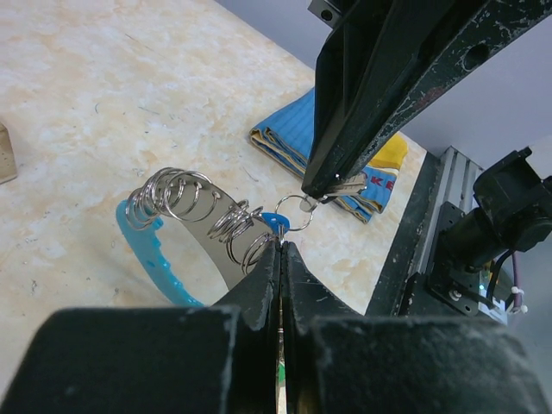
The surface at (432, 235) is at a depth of 46.5 cm.
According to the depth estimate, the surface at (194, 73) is 48.3 cm from the camera.
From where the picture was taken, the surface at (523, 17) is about 11.0 cm away.
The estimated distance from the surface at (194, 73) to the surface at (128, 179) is 23.0 cm.
